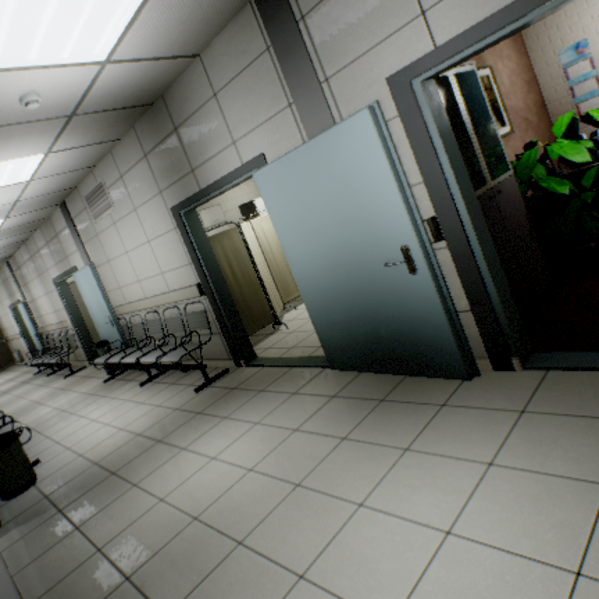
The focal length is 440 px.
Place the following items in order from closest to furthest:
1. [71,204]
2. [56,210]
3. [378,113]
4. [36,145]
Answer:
[378,113], [36,145], [71,204], [56,210]

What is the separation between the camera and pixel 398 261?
10.9ft

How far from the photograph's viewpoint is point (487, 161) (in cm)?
389

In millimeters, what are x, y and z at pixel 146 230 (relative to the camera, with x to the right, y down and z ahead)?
(-2154, -985, 5946)

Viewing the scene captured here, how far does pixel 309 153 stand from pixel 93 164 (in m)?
4.07

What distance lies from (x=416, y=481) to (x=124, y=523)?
2.06m

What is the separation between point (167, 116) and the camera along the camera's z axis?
466 centimetres

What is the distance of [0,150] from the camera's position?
162 inches

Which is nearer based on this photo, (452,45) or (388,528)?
(388,528)

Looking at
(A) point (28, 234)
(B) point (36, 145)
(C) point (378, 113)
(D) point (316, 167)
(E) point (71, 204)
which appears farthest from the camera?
(A) point (28, 234)

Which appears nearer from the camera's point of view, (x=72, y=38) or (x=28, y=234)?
(x=72, y=38)

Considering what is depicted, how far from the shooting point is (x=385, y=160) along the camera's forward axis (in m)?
3.02

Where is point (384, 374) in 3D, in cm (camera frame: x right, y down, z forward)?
(70, 62, 400)

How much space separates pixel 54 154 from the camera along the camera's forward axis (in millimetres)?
4920

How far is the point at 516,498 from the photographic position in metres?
2.26

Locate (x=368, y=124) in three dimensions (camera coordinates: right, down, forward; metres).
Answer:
(0.45, -1.19, 2.99)

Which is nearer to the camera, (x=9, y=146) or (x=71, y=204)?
(x=9, y=146)

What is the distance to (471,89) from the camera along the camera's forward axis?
3.90 m

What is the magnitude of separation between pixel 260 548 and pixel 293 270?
2357mm

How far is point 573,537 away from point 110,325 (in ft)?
24.0

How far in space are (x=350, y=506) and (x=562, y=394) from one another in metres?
1.43

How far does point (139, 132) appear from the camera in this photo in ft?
16.8

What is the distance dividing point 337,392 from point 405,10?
2.92 m
